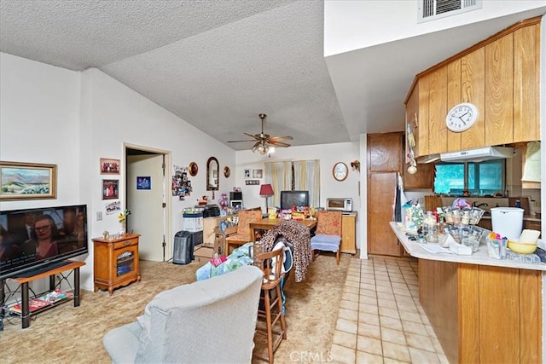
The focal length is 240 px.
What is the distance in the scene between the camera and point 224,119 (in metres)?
4.54

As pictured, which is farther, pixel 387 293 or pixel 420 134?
pixel 387 293

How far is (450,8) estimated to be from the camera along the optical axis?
1403mm

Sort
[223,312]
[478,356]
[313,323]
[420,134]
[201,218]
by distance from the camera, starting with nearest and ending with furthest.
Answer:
[223,312] < [478,356] < [420,134] < [313,323] < [201,218]

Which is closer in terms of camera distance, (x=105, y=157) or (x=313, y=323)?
(x=313, y=323)

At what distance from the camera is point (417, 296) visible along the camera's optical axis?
2.88m

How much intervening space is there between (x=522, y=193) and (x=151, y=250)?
5.32m

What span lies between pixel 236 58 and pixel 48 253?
10.1 feet

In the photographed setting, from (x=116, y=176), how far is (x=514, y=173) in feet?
15.7

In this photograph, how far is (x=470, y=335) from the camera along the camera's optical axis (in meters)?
1.53

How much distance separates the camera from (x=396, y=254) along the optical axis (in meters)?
4.28

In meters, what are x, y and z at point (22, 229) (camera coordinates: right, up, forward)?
(-2.55, -0.49, 2.40)

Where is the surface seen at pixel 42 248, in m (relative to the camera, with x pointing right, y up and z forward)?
(-2.49, -0.72, 2.54)

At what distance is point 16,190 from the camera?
2.59 meters

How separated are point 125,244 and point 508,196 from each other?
4.61m

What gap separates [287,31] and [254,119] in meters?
2.18

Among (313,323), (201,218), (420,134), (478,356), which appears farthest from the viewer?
(201,218)

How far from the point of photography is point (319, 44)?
257cm

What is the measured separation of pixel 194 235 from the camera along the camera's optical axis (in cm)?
438

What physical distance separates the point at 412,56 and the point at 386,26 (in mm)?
349

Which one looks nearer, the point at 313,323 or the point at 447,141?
the point at 447,141

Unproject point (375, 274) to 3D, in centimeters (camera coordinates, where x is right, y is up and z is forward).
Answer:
(157, -140, 359)

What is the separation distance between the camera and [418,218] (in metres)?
2.17
